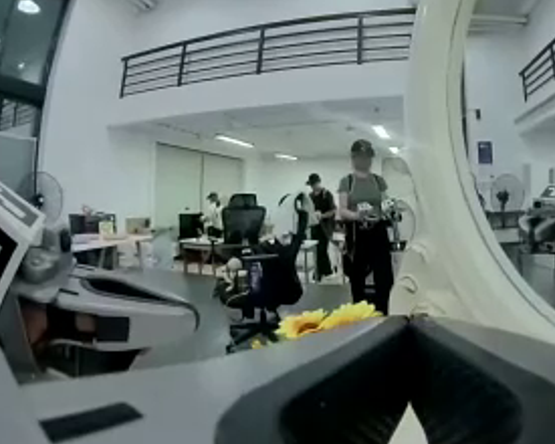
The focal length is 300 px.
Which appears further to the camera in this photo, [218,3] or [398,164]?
[218,3]

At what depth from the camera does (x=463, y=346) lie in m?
0.08

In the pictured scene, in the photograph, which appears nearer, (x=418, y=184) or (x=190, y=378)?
(x=190, y=378)

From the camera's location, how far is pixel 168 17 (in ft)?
16.69

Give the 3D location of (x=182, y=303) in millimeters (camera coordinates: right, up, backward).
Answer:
(-73, -61, -247)

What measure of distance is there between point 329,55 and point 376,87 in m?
0.81

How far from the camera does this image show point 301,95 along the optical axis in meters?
3.83

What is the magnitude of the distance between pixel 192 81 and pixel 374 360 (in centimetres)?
523.5

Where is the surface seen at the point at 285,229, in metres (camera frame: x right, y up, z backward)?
(0.058, -0.054, -2.398)

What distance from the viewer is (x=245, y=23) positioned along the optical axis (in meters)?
4.26

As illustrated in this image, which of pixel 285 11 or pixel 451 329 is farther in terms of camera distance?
pixel 285 11

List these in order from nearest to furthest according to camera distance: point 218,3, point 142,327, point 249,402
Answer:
point 249,402 → point 142,327 → point 218,3

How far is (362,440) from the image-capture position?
3.45 inches

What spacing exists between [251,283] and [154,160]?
194.29 inches

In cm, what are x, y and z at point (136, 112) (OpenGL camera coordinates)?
(-249.2, 174.2, -526.6)

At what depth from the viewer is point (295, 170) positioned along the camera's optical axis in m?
5.66

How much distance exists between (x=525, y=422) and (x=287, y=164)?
5796mm

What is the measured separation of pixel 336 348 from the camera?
89 millimetres

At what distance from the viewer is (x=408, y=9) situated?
10.453 ft

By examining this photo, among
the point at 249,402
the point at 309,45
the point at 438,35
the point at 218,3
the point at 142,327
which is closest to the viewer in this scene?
the point at 249,402

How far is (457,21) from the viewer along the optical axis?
0.988 feet

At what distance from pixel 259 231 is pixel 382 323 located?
338.4 centimetres

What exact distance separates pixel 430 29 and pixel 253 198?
3316 millimetres
